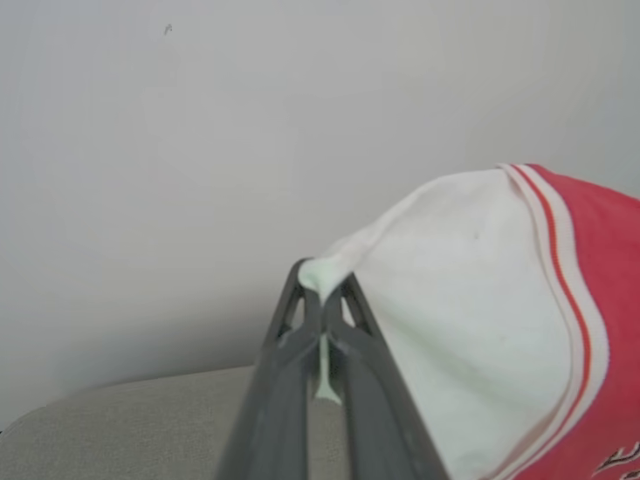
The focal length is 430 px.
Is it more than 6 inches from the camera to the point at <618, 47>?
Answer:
yep
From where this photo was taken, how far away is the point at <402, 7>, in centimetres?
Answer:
~34.9 centimetres
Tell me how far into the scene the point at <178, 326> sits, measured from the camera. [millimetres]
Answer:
~581 millimetres
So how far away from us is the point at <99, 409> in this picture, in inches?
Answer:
~17.8 inches
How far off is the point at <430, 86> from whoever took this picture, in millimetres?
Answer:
~401 millimetres
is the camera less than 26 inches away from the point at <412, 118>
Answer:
yep
